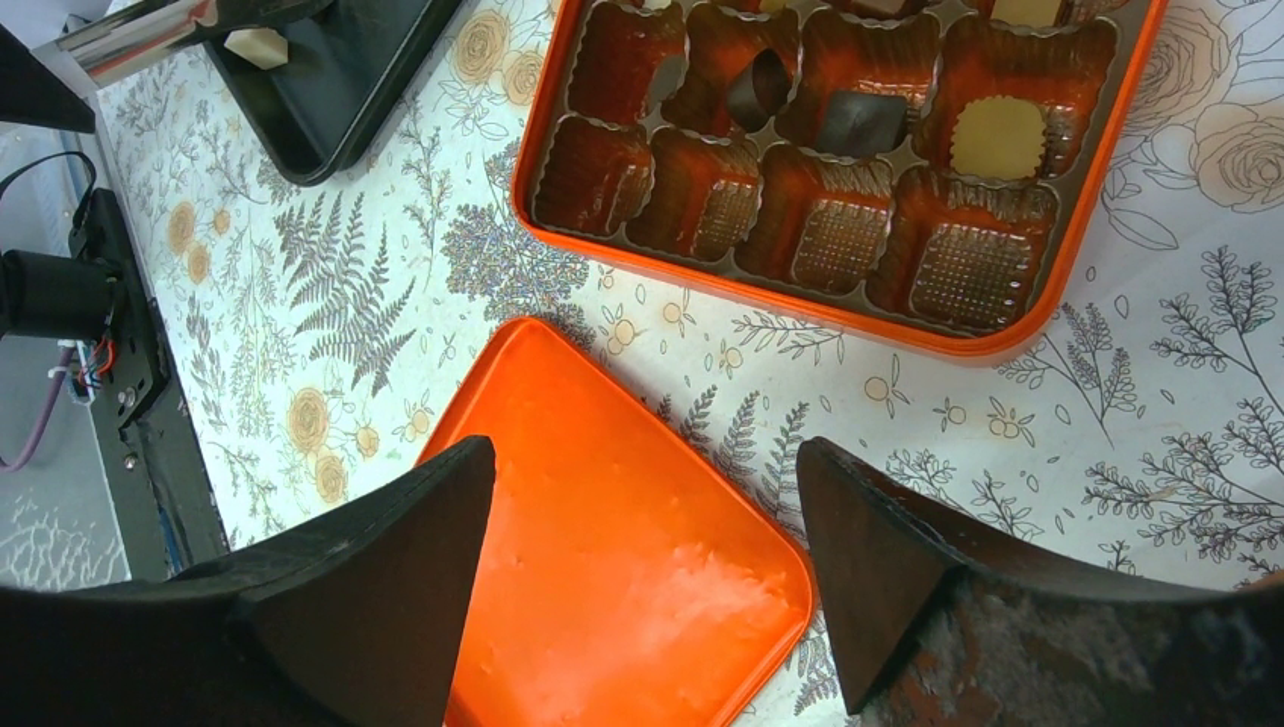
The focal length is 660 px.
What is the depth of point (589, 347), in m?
0.29
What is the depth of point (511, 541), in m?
0.31
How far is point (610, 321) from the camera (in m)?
0.29
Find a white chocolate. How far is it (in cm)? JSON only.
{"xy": [256, 44], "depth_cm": 41.1}
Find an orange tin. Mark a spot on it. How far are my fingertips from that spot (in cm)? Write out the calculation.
Where the fingertips would meet: at (644, 452), depth ≈ 14.9 cm
Orange tin: at (898, 249), depth ≈ 20.5 cm
Ahead = object depth - fingertip depth = 20.5 - 14.9 = 5.6 cm
Right of the fingertips ≈ 7.9 cm
Down from the fingertips ≈ -5.7 cm
Total distance = √(ahead² + right² + down²) = √(5.6² + 7.9² + (-5.7)²) = 11.2 cm
